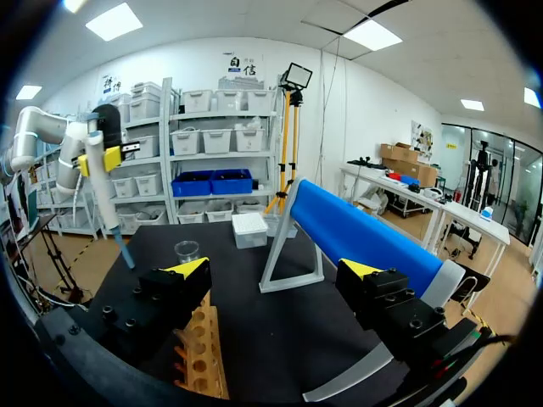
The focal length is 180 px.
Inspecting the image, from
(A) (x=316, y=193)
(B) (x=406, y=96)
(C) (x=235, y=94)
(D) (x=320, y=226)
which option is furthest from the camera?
(B) (x=406, y=96)

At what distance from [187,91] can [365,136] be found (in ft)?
8.987

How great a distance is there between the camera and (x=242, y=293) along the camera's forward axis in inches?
14.75

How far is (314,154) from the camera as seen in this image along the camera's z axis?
2.528 meters

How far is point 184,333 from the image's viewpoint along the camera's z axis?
183mm

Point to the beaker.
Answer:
(187,251)

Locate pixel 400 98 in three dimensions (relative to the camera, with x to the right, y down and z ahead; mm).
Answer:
(2623, -2095, 2643)

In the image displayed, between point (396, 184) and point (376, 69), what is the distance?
94.39 inches

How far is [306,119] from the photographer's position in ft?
7.634

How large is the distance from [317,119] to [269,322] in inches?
101.23

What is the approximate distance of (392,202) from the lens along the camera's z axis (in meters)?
2.662

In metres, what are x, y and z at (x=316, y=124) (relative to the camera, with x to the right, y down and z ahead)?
(0.588, -1.071, 2.385)

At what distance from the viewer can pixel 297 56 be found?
1.975m

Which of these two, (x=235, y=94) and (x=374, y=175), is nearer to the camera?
(x=235, y=94)

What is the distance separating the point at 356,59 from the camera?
2.092 m

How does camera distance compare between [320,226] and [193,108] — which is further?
[193,108]

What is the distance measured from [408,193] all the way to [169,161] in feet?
7.778

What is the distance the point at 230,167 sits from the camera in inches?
89.21
